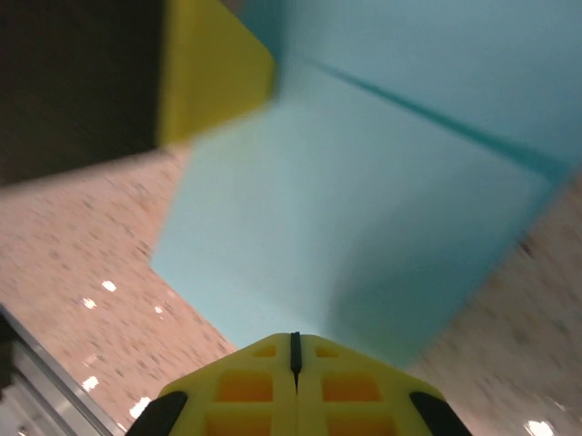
Pixel (458, 159) and pixel (256, 212): which of them is farther from the lens?

Pixel (256, 212)

Pixel (173, 20) and pixel (375, 242): which of them is farther from the lens?

Pixel (375, 242)

Pixel (238, 173) and pixel (485, 102): which of them is farther from the lens?

Pixel (238, 173)

Find the real distance, not the image one, between pixel (238, 173) and the paper located at (365, 228).

45 mm

Measure the straight-line distance from pixel (458, 159) to pixel (256, 212).

61 mm

Could you estimate how far the paper located at (365, 228) is from the camera?

98 mm

Along the viewing direction, how far away is pixel (252, 28)?

103 mm

